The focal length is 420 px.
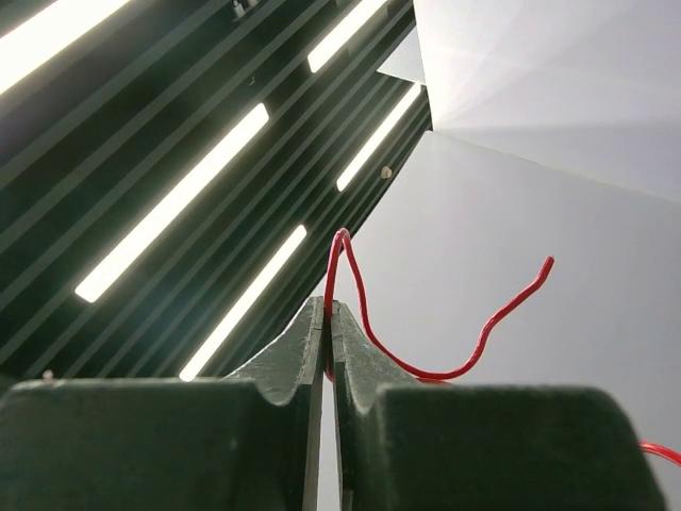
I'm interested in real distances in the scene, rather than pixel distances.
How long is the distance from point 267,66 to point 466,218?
5.190 ft

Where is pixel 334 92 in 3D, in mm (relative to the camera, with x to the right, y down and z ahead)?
(15, -1001, 2492)

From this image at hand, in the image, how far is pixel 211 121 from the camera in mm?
1871

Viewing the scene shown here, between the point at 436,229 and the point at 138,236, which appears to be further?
the point at 138,236

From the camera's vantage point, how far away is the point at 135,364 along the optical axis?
2.018m

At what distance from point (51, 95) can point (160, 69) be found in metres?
0.409

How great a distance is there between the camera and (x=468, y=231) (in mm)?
794

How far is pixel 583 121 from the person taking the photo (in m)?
0.680

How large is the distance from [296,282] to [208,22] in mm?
1700

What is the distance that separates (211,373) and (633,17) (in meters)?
2.475

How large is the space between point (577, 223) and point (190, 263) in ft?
5.743

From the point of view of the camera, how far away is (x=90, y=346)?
1758 mm

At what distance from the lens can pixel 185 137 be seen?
180.1 cm

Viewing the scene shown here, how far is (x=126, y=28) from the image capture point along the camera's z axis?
142.5 centimetres

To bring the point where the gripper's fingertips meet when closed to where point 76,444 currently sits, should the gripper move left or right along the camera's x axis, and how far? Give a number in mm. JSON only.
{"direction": "left", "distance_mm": 18}

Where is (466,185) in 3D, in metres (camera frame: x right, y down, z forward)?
(0.273, -0.149, 0.845)

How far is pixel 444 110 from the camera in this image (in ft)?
2.755

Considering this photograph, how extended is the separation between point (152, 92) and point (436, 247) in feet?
4.400

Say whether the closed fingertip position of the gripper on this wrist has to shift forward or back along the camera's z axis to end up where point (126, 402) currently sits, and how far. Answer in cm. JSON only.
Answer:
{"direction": "back", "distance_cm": 11.7}

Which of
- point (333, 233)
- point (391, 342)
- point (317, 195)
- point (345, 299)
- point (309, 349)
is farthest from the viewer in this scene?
point (333, 233)

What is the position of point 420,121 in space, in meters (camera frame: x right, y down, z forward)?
(0.753, -1.166, 3.532)

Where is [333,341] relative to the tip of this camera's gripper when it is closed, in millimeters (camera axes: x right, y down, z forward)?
(2, 2, -48)

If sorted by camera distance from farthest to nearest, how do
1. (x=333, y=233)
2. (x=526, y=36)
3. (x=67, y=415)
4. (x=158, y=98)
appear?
(x=333, y=233)
(x=158, y=98)
(x=526, y=36)
(x=67, y=415)

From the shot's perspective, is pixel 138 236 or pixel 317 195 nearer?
pixel 138 236

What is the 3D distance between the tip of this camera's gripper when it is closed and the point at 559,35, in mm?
624

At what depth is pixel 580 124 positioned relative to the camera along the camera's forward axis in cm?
68.7

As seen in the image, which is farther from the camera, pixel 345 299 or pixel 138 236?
pixel 138 236
